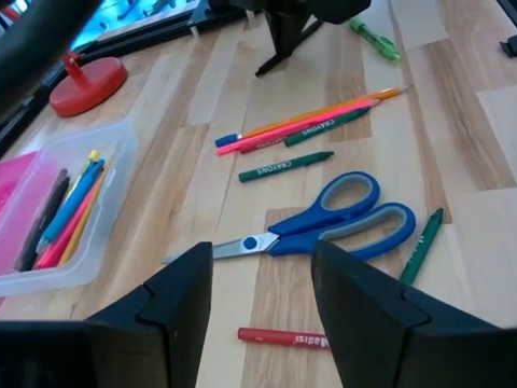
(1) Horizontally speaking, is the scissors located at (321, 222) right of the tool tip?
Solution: Yes.
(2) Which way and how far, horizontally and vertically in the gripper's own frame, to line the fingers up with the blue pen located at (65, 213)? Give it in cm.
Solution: 18.6 cm left / 8.6 cm down.
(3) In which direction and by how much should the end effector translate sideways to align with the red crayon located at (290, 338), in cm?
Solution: 2.6 cm right.
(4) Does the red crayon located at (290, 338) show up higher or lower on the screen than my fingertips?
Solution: Lower.
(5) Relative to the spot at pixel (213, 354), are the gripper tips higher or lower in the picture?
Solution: Higher.
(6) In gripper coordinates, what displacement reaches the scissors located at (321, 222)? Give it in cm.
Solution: 5.6 cm right / 5.1 cm down / 14.1 cm forward.
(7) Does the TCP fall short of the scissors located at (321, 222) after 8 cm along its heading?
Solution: Yes.
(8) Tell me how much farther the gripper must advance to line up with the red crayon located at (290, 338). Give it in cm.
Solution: 7.6 cm.
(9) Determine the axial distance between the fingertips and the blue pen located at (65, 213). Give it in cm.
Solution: 24.1 cm.
